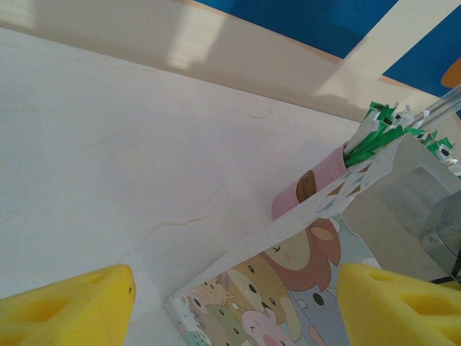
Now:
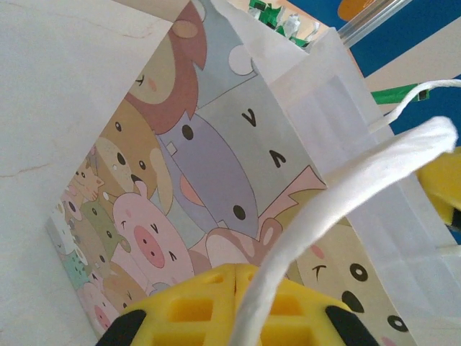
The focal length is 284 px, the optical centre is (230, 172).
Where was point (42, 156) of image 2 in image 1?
[202, 210]
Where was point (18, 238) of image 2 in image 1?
[188, 270]
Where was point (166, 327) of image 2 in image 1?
on the gripper
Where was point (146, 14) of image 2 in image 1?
[267, 98]
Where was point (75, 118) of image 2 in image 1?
[221, 183]
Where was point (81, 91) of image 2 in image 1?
[224, 162]
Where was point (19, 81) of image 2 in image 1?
[189, 156]
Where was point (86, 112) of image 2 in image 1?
[228, 178]
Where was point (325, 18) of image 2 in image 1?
[426, 87]
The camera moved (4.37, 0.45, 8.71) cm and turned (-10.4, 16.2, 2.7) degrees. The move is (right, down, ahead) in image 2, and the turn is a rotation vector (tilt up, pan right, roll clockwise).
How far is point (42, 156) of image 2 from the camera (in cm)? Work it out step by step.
Match in image 1: (202, 210)
Lens distortion: small
With the camera's turn undone = (202, 210) rotated by (10.4, -16.2, -2.7) degrees = (117, 162)
Shift in x = 117 - 42 = 75 px
Pixels from centre = 117 - 230 = -113 px
Depth = (focal length * move right - pixels from centre * move ahead) / shift = (284 * 4.37 - (-113) * 8.71) / 75 = (1241.08 - (-984.23)) / 75 = 2225.31 / 75 = 29.7 cm
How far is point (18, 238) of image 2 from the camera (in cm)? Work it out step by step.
Match in image 1: (188, 270)
Lens distortion: small
With the camera's turn undone = (188, 270) rotated by (10.4, -16.2, -2.7) degrees = (108, 224)
Shift in x = 108 - 18 = 90 px
Pixels from centre = 108 - 230 = -122 px
Depth = (focal length * move right - pixels from centre * move ahead) / shift = (284 * 4.37 - (-122) * 8.71) / 90 = (1241.08 - (-1062.62)) / 90 = 2303.7 / 90 = 25.6 cm
